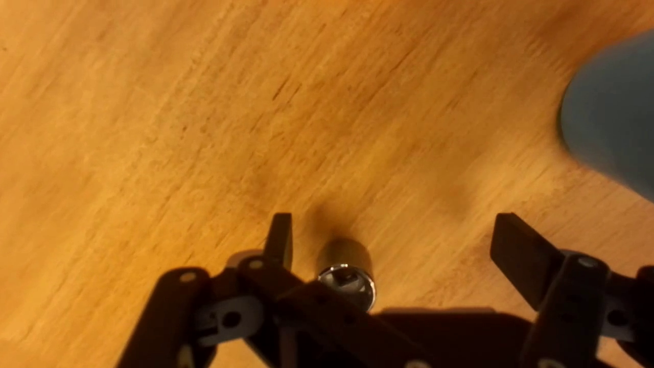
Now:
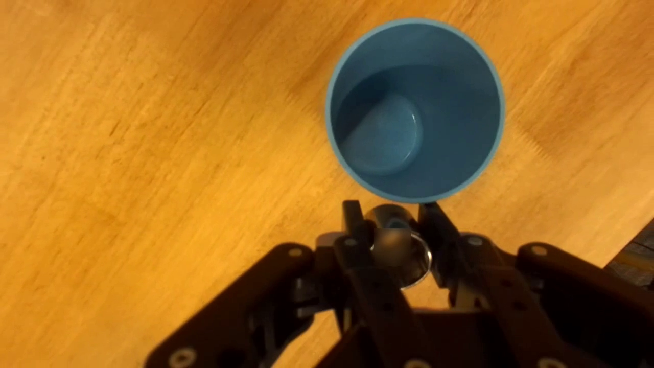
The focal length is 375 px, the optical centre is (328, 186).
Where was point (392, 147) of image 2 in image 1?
out of view
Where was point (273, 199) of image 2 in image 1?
[487, 197]
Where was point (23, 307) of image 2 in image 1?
hidden
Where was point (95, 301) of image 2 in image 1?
hidden
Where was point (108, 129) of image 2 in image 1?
[272, 90]
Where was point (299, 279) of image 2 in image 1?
on the gripper
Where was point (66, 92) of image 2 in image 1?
[222, 37]
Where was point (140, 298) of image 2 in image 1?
hidden
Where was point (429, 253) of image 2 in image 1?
on the gripper
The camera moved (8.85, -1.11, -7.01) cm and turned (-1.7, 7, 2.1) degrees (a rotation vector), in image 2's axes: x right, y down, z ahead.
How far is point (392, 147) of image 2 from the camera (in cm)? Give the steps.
In image 1: out of view, so can't triangulate
Depth ≈ 24.1 cm
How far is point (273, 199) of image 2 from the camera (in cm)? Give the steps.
In image 1: (487, 197)
Lens distortion: small
Without the rotation = (487, 197) rotated by (1.7, -7, -2.1) degrees = (435, 181)
Shift in x = 435 - 273 = 162 px
Pixels from centre = 435 - 328 = 107 px
Depth = (focal length * move right - pixels from centre * move ahead) / shift = (375 * 8.85 - 107 * (-7.01)) / 162 = (3318.75 - (-750.07)) / 162 = 4068.82 / 162 = 25.1 cm
